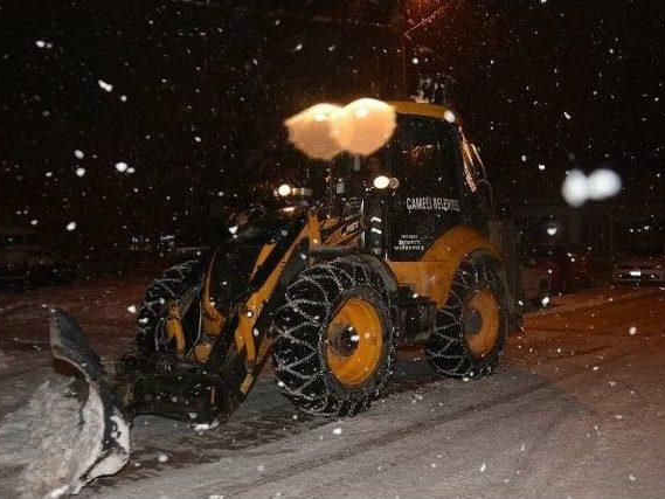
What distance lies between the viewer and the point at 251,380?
5769mm

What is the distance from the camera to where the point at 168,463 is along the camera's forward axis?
5332 millimetres

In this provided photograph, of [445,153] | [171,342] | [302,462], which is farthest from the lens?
[445,153]

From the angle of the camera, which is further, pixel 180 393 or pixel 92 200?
pixel 92 200

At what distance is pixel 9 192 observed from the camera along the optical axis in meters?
36.1

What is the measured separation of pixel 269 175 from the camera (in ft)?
64.4

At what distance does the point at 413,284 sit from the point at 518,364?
238 centimetres

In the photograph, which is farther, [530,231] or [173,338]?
[530,231]

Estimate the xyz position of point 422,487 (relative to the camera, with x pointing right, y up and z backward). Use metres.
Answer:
(0.59, -1.56, -4.81)

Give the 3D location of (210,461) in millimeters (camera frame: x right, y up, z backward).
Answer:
(-893, -1554, -5367)

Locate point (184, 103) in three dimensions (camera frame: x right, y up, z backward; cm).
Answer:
(-450, 442, -2211)

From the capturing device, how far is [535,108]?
2602cm

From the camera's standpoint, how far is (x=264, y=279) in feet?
20.4

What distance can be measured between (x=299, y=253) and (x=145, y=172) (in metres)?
18.3

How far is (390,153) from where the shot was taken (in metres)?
7.34

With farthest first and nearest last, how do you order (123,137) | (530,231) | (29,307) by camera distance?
(530,231)
(123,137)
(29,307)

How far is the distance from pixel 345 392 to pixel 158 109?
18256mm

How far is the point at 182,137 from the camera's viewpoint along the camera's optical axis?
22.2 m

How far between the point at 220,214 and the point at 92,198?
37.6ft

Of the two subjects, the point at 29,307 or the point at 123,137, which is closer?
the point at 29,307

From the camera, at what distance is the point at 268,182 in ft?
62.7

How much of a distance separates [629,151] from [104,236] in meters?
25.4

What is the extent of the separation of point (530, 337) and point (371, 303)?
5.92 m
